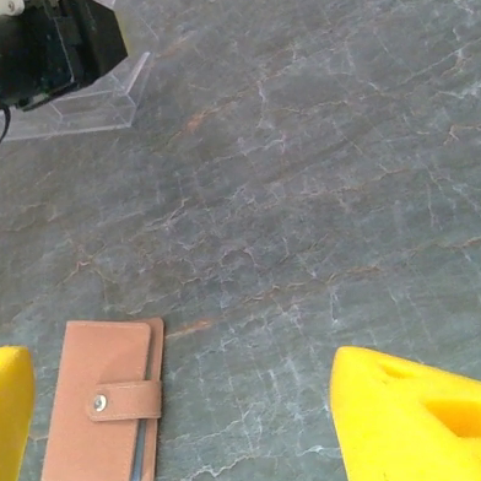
Q: Up or down in my own frame, to aim at the card holder located at x=104, y=404?
A: down
Q: In the direction the gripper is pointing, how far off is the card holder located at x=104, y=404 (centimetres)? Leave out the unit.
A: 14.3
Q: Estimate how far the card holder located at x=104, y=404 sits to the left or right of the gripper tips. Measure in centimetres. Leave out the unit. Count left as positive.
A: 4.8
